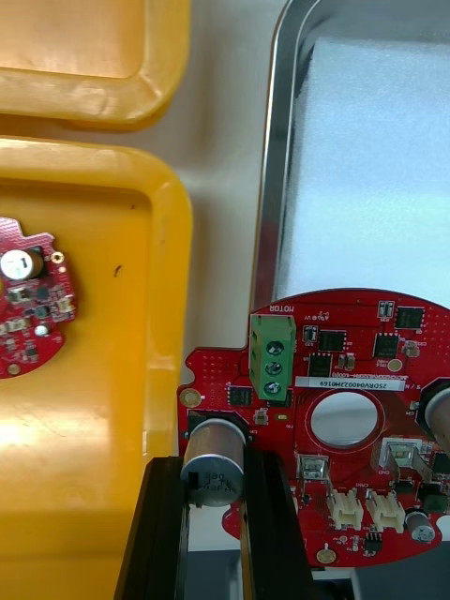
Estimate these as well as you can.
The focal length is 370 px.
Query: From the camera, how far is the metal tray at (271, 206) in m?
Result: about 0.185 m
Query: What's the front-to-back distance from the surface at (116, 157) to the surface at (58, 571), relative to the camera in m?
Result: about 0.130 m
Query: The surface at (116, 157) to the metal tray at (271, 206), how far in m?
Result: about 0.080 m
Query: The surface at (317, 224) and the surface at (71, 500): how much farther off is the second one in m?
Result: about 0.040 m
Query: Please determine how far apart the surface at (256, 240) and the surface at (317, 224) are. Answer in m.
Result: about 0.049 m
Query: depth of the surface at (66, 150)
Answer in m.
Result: about 0.137 m
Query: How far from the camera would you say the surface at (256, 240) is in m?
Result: about 0.190 m
